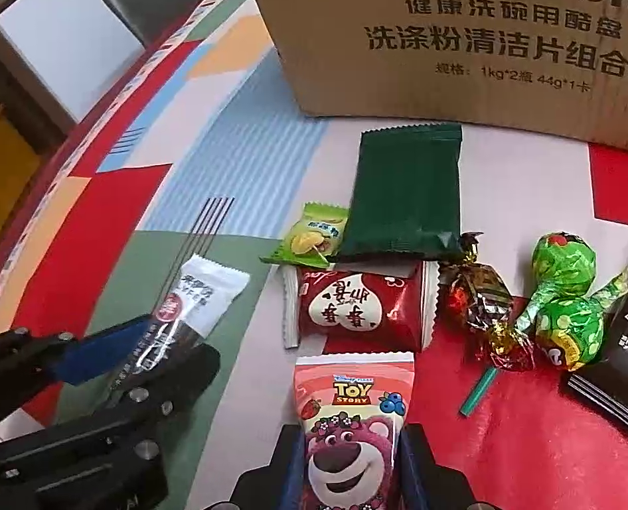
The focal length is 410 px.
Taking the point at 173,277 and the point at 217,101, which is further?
the point at 217,101

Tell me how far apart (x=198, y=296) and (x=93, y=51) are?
1001mm

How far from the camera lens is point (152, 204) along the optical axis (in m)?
0.24

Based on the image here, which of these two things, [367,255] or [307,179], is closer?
[367,255]

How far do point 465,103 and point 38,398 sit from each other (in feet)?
0.93

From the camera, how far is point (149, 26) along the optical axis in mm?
683

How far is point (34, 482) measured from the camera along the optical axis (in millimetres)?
76

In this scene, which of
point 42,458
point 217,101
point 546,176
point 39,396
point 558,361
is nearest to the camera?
point 42,458

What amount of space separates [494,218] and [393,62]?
87mm

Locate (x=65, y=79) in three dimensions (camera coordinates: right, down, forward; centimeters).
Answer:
(-59.7, -44.6, 79.1)

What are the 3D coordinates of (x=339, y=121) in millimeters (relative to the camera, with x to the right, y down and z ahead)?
(13, -77, 227)

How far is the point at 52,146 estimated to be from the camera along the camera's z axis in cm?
93.6

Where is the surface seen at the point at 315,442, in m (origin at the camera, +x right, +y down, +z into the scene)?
(0.000, 0.050, 0.103)

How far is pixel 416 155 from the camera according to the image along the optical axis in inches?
7.26

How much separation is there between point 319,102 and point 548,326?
0.17 meters

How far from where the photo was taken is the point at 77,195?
0.29 m

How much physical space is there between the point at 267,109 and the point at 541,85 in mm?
169

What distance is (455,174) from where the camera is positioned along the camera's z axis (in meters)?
0.17

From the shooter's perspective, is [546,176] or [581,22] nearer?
[581,22]

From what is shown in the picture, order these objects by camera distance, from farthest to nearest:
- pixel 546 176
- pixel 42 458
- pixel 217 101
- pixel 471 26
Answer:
pixel 217 101
pixel 546 176
pixel 471 26
pixel 42 458

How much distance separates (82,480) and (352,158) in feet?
0.60

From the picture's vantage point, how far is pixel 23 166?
87.1 centimetres

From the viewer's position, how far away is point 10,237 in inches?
12.23
